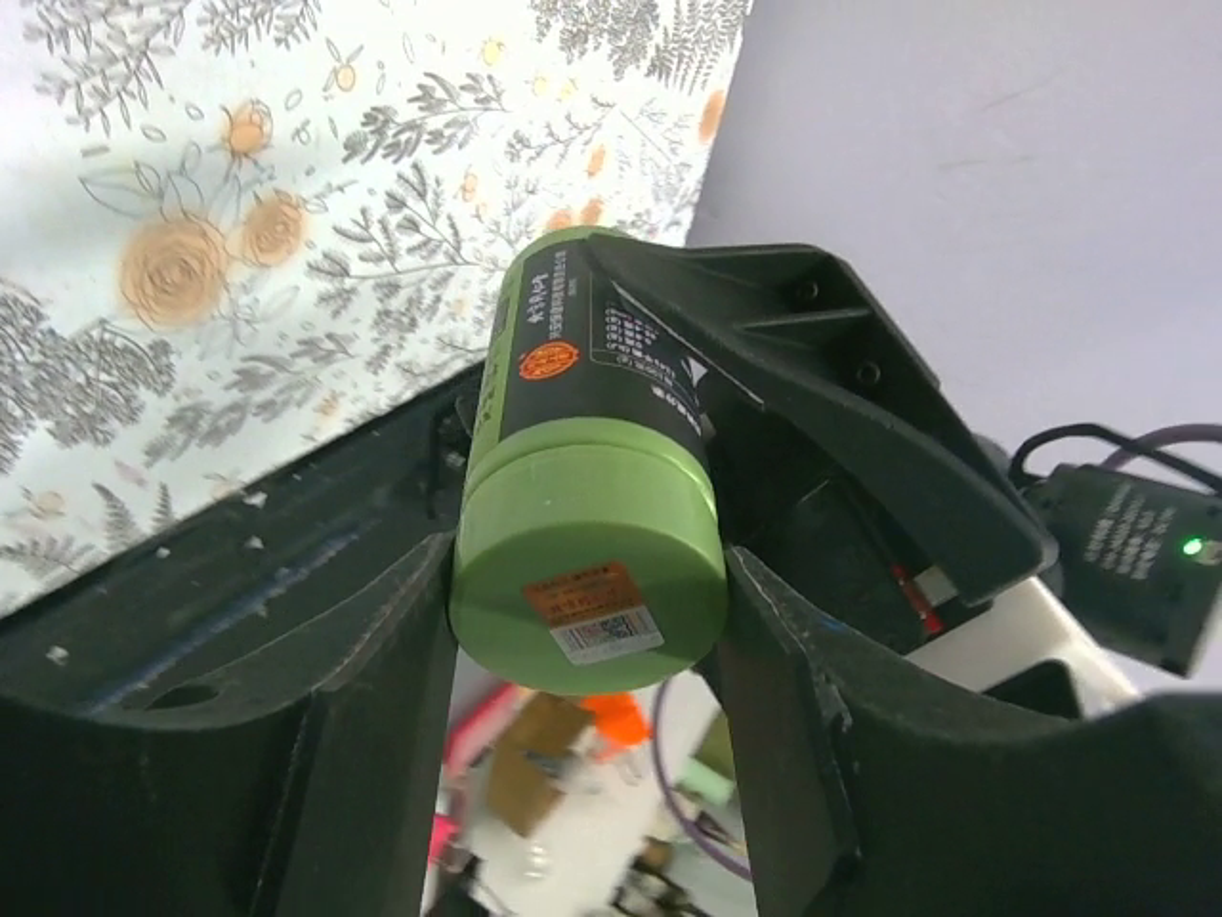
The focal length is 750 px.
**I want to know how far the green pill bottle is from the camera. Measure in centimetres. Digits only.**
12.6

**Check whether the width of the green pill bottle is under 10 centimeters. Write 1 for yes and 0 for no.**
1

**How long is the green pill bottle from one end to the other in centimetres? Digits only.**
8.6

